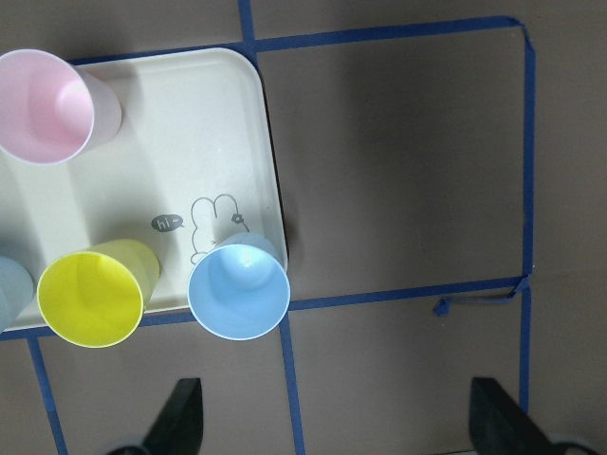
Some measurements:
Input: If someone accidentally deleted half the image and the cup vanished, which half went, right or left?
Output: left
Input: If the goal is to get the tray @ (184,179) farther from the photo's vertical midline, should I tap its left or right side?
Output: right
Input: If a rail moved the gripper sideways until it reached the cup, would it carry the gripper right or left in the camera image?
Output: left
